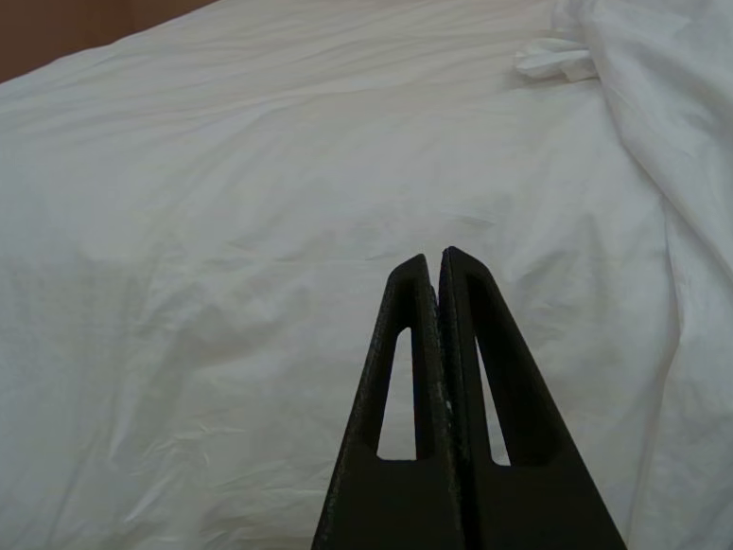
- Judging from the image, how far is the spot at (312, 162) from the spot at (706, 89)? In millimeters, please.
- approximately 318 millimeters
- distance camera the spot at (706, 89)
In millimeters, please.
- approximately 479 millimeters
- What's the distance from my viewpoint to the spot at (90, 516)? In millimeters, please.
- approximately 511 millimeters
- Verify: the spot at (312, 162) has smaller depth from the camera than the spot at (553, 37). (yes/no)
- yes
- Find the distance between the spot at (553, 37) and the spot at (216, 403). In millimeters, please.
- approximately 534 millimeters
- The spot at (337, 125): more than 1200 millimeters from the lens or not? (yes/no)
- no
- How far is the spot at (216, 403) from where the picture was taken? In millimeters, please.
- approximately 491 millimeters
